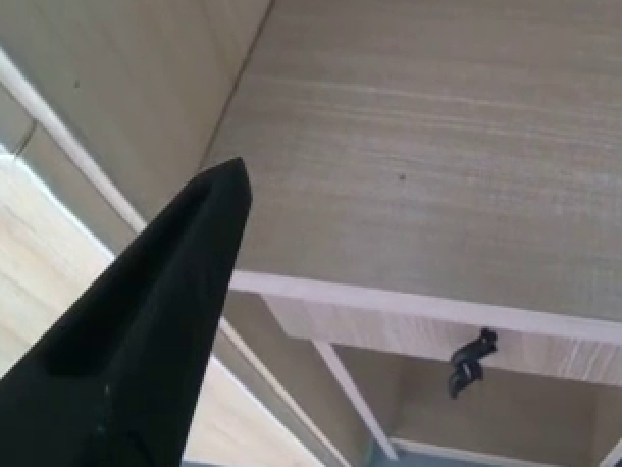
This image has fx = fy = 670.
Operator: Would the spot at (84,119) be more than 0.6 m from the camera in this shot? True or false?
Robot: false
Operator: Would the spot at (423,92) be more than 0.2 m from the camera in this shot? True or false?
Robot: true
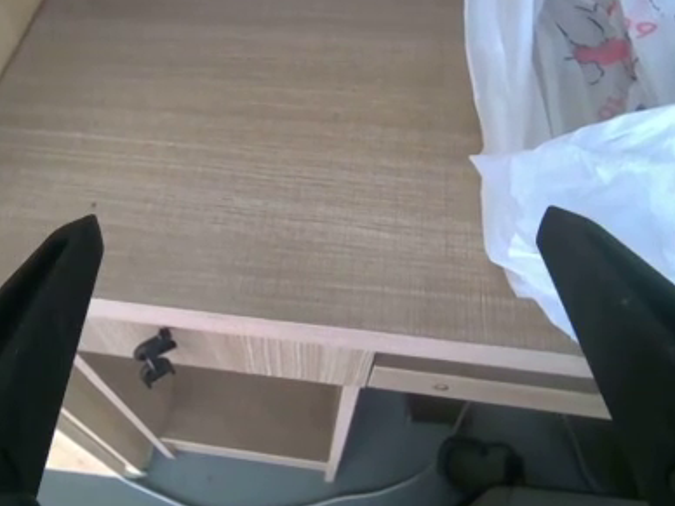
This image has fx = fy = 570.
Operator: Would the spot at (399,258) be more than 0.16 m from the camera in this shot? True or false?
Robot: true
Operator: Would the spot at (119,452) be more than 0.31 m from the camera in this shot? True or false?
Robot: true
